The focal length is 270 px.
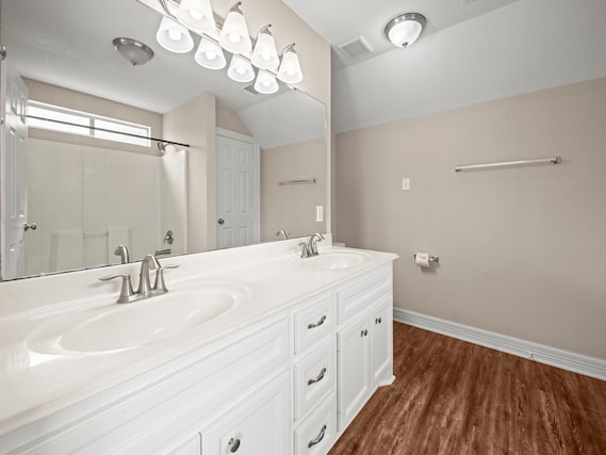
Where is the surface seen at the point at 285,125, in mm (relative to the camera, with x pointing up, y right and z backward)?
(662, -109, -1740)

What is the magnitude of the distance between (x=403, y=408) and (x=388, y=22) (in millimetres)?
2397

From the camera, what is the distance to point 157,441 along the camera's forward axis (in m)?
0.60

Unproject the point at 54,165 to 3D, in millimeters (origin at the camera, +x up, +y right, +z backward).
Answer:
(196, -784, -861)

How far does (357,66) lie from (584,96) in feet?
5.21

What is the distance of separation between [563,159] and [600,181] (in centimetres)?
25

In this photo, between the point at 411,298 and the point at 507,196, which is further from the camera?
the point at 411,298

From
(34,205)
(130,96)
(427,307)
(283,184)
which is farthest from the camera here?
(427,307)

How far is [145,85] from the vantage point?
1069 mm

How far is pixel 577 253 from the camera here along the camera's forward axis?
1.84m

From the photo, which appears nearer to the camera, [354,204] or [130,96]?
[130,96]

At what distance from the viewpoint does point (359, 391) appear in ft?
4.70

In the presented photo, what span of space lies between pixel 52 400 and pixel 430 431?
62.5 inches

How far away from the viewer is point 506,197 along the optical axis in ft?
6.83

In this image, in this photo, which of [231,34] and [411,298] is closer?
[231,34]

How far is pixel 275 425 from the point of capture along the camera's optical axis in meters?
0.90

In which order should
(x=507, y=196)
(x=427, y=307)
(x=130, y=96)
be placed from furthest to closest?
(x=427, y=307) → (x=507, y=196) → (x=130, y=96)

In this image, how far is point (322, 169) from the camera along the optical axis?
205cm

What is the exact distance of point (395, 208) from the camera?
8.79 ft

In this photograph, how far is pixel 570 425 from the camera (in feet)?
4.51

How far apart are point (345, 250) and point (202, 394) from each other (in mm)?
1316

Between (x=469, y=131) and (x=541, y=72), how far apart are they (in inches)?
21.4

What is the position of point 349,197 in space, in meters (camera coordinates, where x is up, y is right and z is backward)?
(0.34, 0.53, -3.00)
